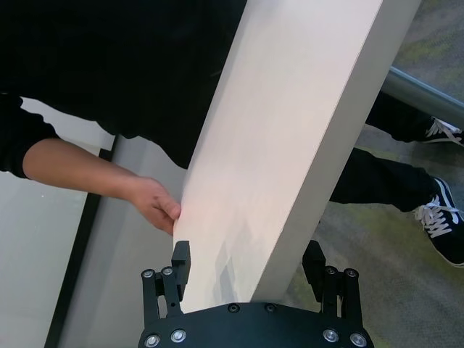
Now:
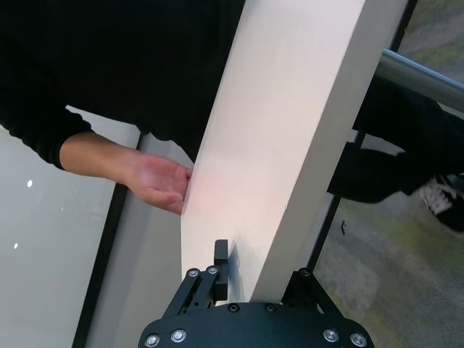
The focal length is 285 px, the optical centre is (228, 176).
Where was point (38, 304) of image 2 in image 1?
[12, 293]
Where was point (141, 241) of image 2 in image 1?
[119, 229]
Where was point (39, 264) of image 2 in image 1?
[13, 253]
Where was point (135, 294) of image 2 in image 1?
[113, 283]
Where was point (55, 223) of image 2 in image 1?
[30, 211]
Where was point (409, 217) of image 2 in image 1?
[377, 208]
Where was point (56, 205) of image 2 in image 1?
[32, 193]
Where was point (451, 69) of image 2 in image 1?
[419, 68]
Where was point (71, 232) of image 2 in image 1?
[47, 220]
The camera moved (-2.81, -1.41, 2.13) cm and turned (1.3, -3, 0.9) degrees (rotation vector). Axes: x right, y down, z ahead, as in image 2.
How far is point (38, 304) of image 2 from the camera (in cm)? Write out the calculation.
Same point in image 1: (12, 293)
Lens distortion: small
With the camera's turn undone = (12, 293) rotated by (-1.3, 3, -0.9) degrees = (35, 299)
Disparity in y = 299 - 304 = -5 px, too small to triangulate
Estimated depth: about 124.5 cm
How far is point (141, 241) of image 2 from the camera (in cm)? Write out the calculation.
Same point in image 1: (119, 229)
Lens distortion: small
With the camera's turn undone = (119, 229) rotated by (-1.3, 3, -0.9) degrees = (136, 236)
Disparity in x = 136 - 141 = -5 px, too small to triangulate
Estimated depth: about 129.0 cm
